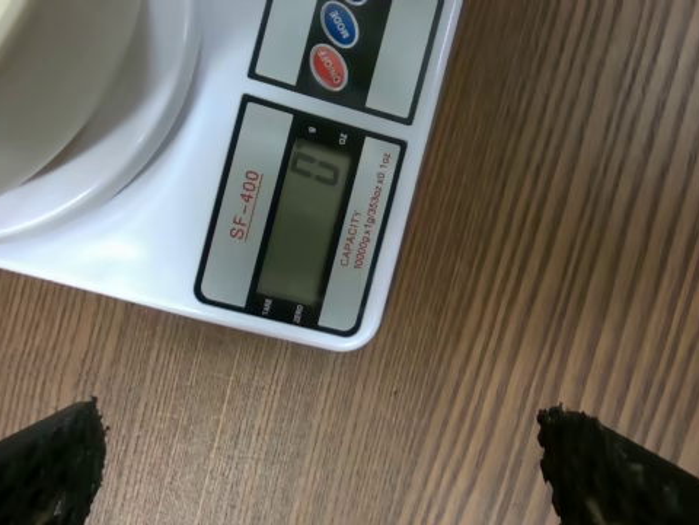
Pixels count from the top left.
Operator: Could you estimate how far pixel 57,327 is from the camera? (Unit: centimeters)
Robot: Somewhere near 17.0 centimeters.
Operator: is pixel 456,331 more distant from the lens than pixel 328,44
Write 1 for yes and 0 for no.
Robot: 1
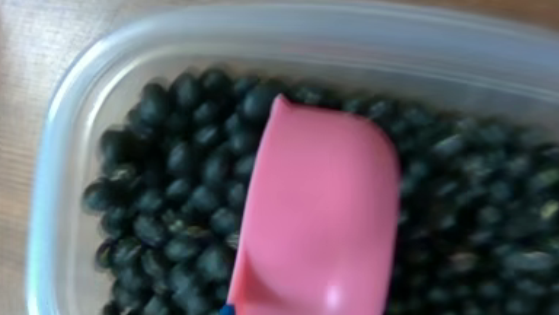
Operator: Could you estimate how far pixel 405,190 is from the camera? (Unit: centimeters)
Robot: Somewhere near 14.2 centimeters.
Operator: is pixel 268,295 more distant from the lens than pixel 121,70
Write 1 for yes and 0 for no.
Robot: 0
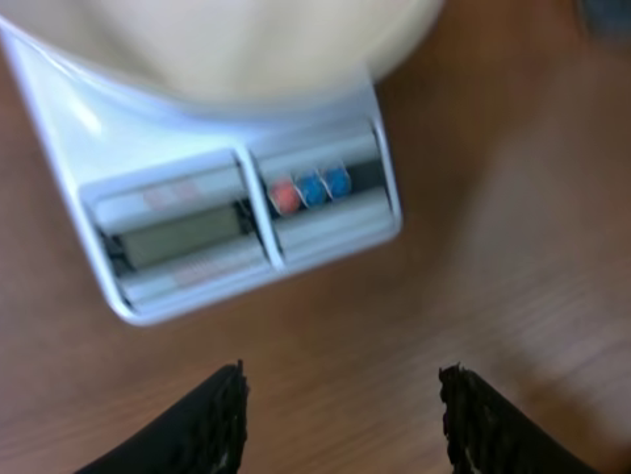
Operator: Could you estimate how far pixel 330,253 is from the camera? (Unit: centimeters)
Robot: Somewhere near 22.8 centimeters.
Operator: is pixel 402,344 more distant from the lens than pixel 218,142
Write 1 for yes and 0 for no.
Robot: 1
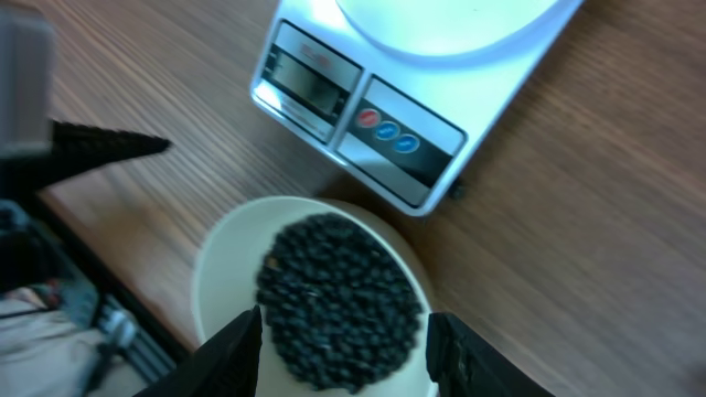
Operator: Could you estimate how far pixel 344,159 is from the camera? (Unit: centimeters)
Robot: Somewhere near 23.5 centimeters.
Operator: is pixel 63,126 more distant from the lens than pixel 239,285
Write 1 for yes and 0 for no.
Robot: 0
